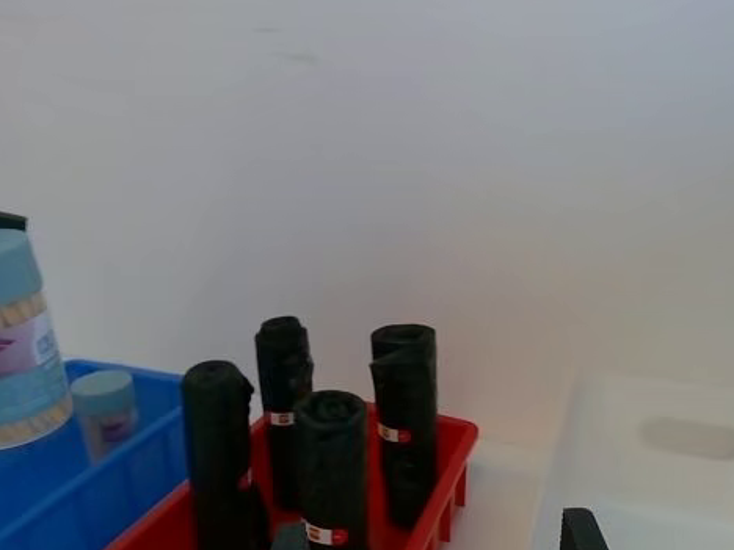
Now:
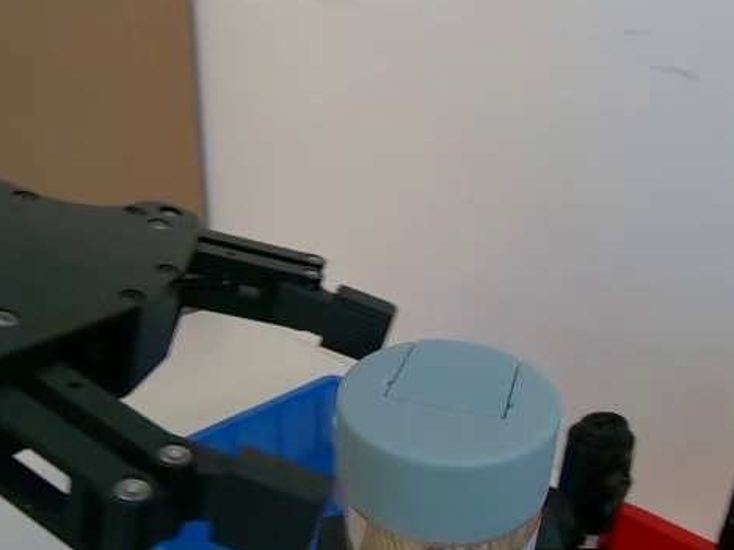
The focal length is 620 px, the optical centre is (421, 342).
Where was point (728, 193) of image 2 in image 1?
[361, 147]
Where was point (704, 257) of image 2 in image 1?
[358, 199]
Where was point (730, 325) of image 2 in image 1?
[387, 247]
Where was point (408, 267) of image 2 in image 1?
[135, 255]
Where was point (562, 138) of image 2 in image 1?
[235, 121]
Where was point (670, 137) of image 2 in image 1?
[312, 110]
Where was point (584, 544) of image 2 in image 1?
[287, 420]
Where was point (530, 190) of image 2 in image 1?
[221, 168]
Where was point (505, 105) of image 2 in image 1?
[185, 99]
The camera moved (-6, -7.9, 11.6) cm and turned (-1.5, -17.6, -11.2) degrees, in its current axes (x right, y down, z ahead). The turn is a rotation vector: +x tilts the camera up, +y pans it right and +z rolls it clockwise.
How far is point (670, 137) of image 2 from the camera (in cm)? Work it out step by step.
Same point in image 1: (312, 110)
Lens distortion: small
Corrected for the turn = (312, 110) rotated by (1.5, 17.6, 11.2) degrees = (552, 92)
Shift in x = 552 − 670 = -118 px
Pixels from centre = 552 − 421 = 131 px
Depth = (focal length × move right − pixels from centre × move ahead) / shift = (620 × (-6) − 131 × 11.6) / (-118) = (-3720 − 1519.6) / (-118) = -5239.6 / (-118) = 44.4 cm
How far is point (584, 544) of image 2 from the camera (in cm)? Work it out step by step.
Same point in image 1: (287, 420)
Lens distortion: small
Corrected for the turn = (287, 420) rotated by (1.5, 17.6, 11.2) degrees = (468, 394)
Shift in y = 394 − 544 = -150 px
Pixels from centre = 394 − 342 = 52 px
Depth = (focal length × move down − pixels from centre × move ahead) / shift = (620 × (-7.9) − 52 × 11.6) / (-150) = (-4898 − 603.2) / (-150) = -5501.2 / (-150) = 36.7 cm
